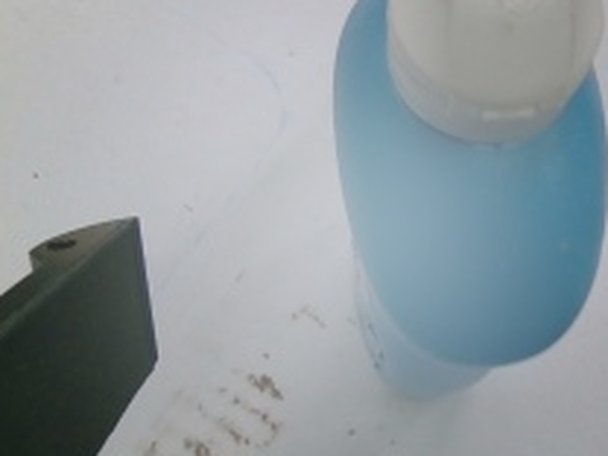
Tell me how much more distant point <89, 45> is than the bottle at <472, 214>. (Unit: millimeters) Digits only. 218
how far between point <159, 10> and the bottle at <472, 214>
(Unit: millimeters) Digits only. 263
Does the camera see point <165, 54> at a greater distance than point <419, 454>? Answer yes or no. Yes.
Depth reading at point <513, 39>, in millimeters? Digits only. 84
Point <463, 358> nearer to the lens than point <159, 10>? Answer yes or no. Yes.
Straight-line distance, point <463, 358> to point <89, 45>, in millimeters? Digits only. 268
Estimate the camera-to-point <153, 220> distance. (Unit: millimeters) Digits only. 291
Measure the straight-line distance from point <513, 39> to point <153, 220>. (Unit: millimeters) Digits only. 228
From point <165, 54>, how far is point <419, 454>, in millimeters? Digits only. 217
